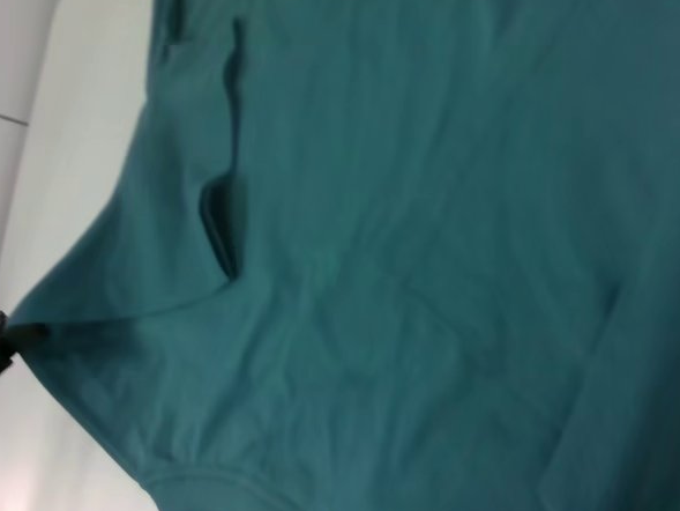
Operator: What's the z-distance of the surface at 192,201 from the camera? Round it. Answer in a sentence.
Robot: The z-distance from the camera to the surface at 192,201 is 43 cm.
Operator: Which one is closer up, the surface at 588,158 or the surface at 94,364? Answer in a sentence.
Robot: Of the two, the surface at 588,158 and the surface at 94,364, the one nearest the camera is the surface at 588,158.
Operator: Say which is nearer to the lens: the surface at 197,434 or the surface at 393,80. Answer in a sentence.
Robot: Of the surface at 197,434 and the surface at 393,80, nearest the camera position is the surface at 393,80.
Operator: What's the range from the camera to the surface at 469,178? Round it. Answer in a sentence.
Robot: The z-distance from the camera to the surface at 469,178 is 27 cm.
